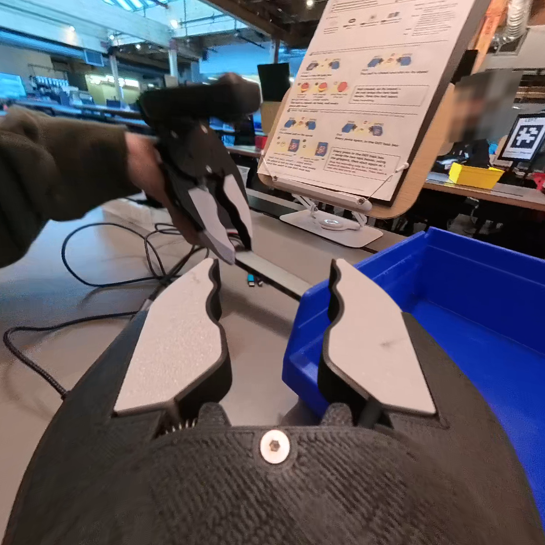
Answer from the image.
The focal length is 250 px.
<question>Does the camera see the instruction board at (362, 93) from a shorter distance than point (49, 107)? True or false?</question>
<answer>true</answer>
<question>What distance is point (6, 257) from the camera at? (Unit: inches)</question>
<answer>Close to 9.7 in.</answer>
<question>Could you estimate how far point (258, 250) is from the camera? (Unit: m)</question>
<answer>Roughly 0.457 m.</answer>
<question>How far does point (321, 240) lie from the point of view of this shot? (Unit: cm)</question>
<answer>Depth: 53.4 cm.</answer>
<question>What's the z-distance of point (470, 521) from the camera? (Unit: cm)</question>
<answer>The depth is 4.0 cm.</answer>
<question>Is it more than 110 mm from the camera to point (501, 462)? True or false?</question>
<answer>false</answer>
